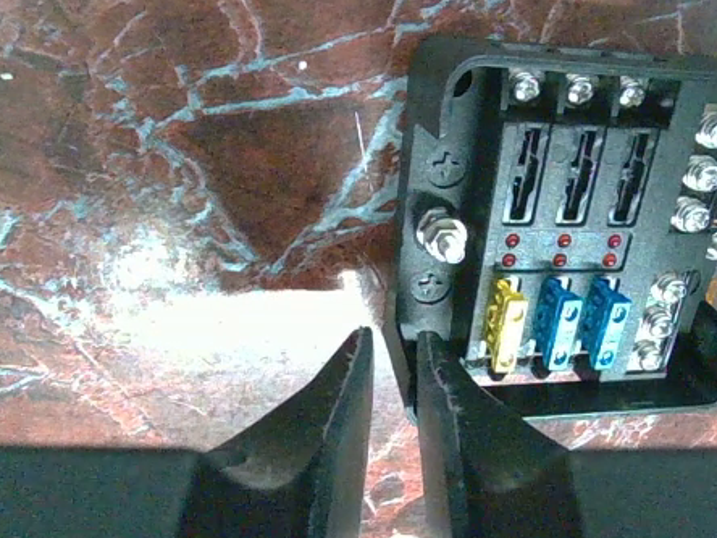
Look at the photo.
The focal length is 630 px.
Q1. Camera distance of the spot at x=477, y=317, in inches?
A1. 5.6 inches

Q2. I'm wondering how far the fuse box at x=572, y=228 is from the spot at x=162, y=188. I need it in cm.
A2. 9.2 centimetres

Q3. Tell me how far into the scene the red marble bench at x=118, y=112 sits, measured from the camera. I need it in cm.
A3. 13.4 centimetres

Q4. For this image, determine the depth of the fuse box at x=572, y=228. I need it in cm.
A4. 13.7 centimetres

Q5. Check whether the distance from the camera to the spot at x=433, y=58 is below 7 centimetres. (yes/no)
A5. no

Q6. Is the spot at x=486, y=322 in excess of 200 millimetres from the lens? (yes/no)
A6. no

